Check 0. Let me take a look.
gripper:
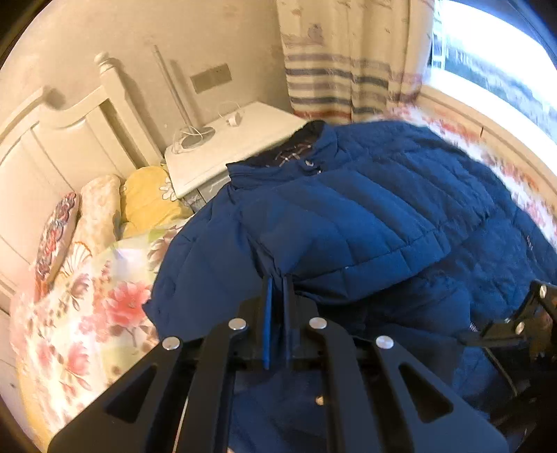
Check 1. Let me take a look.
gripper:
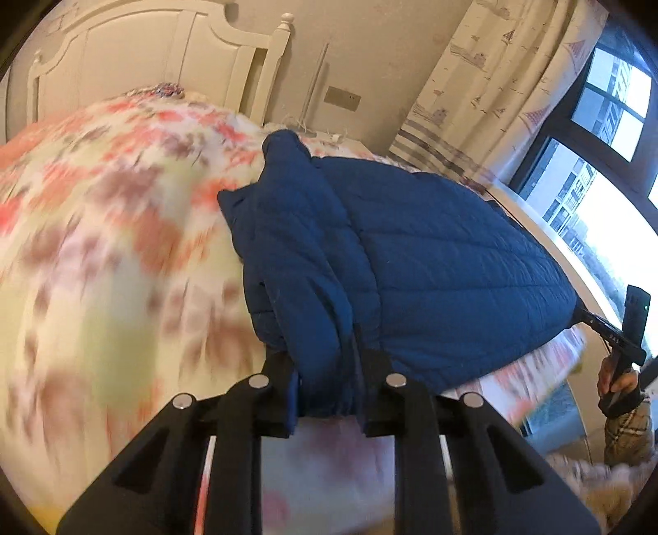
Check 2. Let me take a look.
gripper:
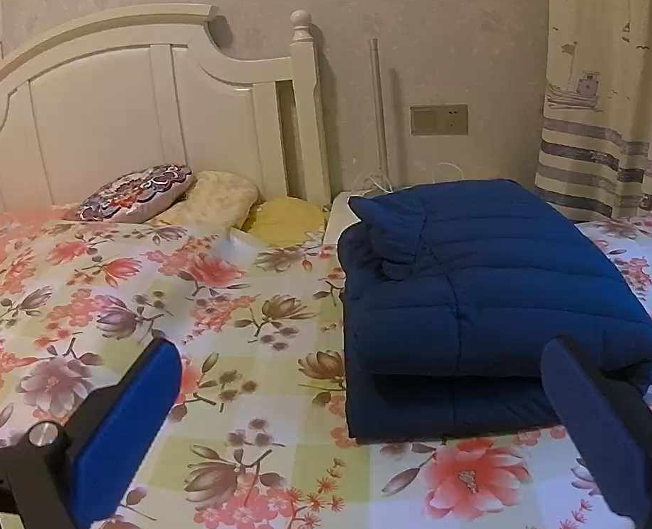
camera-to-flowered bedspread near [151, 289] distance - 516 mm.
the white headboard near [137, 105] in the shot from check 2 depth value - 1253 mm.
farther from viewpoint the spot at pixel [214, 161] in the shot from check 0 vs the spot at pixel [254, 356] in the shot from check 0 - The spot at pixel [214, 161] in the shot from check 0.
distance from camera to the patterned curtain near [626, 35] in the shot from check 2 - 683 mm.
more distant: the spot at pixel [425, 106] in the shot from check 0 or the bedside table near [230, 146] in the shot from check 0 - The bedside table near [230, 146] in the shot from check 0.
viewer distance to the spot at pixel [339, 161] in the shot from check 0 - 293 mm.
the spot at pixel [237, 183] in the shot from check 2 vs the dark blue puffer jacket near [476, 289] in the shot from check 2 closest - The dark blue puffer jacket near [476, 289] in the shot from check 2.
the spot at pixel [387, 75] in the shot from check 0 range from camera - 459 mm.
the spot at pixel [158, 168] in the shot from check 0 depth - 745 mm.
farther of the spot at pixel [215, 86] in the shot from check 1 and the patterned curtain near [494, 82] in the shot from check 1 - The spot at pixel [215, 86] in the shot from check 1.
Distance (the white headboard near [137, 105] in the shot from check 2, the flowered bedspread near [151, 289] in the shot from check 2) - 992 mm.
